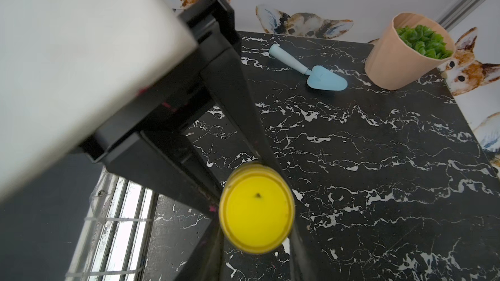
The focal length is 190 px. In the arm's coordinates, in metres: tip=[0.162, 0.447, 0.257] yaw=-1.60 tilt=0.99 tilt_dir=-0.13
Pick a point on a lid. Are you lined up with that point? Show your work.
Lid: at (257, 207)
Where the gripper would land if lowered straight down: (257, 222)
Error right in the image: about -0.003 m
Error up in the image: about 0.004 m
Image right, in the arm's axes = (cos(yaw), sin(yaw)) = (cos(-1.60), sin(-1.60)) = (-0.029, -1.000)
Image up, in the arm's axes = (-sin(yaw), cos(yaw)) = (1.000, -0.029)
Move = error right * image right + error up * image up = -0.003 * (-0.029, -1.000) + 0.004 * (1.000, -0.029) = (0.004, 0.003) m
Target = tip + move = (0.162, 0.447) + (0.004, 0.003) = (0.166, 0.450) m
Length of the move = sqrt(0.004^2 + 0.003^2) = 0.005 m
Lined up (within 0.02 m)? 0.005 < 0.02, so yes
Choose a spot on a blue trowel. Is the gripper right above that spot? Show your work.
Blue trowel: at (315, 74)
Where the gripper would land if lowered straight down: (257, 222)
Error right in the image: about 0.169 m
Error up in the image: about 0.300 m
Image right, in the arm's axes = (cos(yaw), sin(yaw)) = (cos(-1.60), sin(-1.60)) = (-0.029, -1.000)
Image up, in the arm's axes = (-sin(yaw), cos(yaw)) = (1.000, -0.029)
Move = error right * image right + error up * image up = 0.169 * (-0.029, -1.000) + 0.300 * (1.000, -0.029) = (0.295, -0.178) m
Target = tip + move = (0.162, 0.447) + (0.295, -0.178) = (0.457, 0.269) m
Length of the move = sqrt(0.295^2 + (-0.178)^2) = 0.345 m
Lined up (within 0.02 m)? 0.345 >= 0.02, so no
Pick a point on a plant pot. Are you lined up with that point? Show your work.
Plant pot: at (408, 62)
Where the gripper would land if lowered straight down: (257, 222)
Error right in the image: about 0.325 m
Error up in the image: about 0.274 m
Image right, in the arm's axes = (cos(yaw), sin(yaw)) = (cos(-1.60), sin(-1.60)) = (-0.029, -1.000)
Image up, in the arm's axes = (-sin(yaw), cos(yaw)) = (1.000, -0.029)
Move = error right * image right + error up * image up = 0.325 * (-0.029, -1.000) + 0.274 * (1.000, -0.029) = (0.265, -0.333) m
Target = tip + move = (0.162, 0.447) + (0.265, -0.333) = (0.427, 0.114) m
Length of the move = sqrt(0.265^2 + (-0.333)^2) = 0.426 m
Lined up (within 0.02 m)? 0.426 >= 0.02, so no
